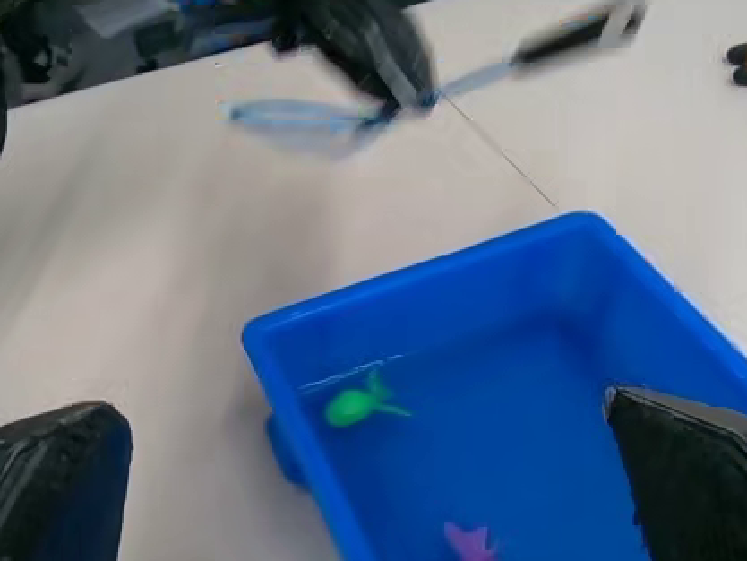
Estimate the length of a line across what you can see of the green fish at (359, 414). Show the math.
Physical size ≈ 3.5 cm
Edge pixels: (339, 428), (391, 393)
Size in pixels = √((391 − 339)² + (428 − 393)²) = 63 px
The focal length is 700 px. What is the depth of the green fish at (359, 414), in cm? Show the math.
Distance = focal length × physical size ÷ size in pixels = 700 × 3.5 ÷ 63 = 38.9 cm
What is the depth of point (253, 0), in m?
0.27
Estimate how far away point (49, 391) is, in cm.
42.1
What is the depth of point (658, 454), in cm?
8.6
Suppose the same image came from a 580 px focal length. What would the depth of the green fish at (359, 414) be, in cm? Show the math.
Distance = focal length × physical size ÷ size in pixels = 580 × 3.5 ÷ 63 = 32.2 cm
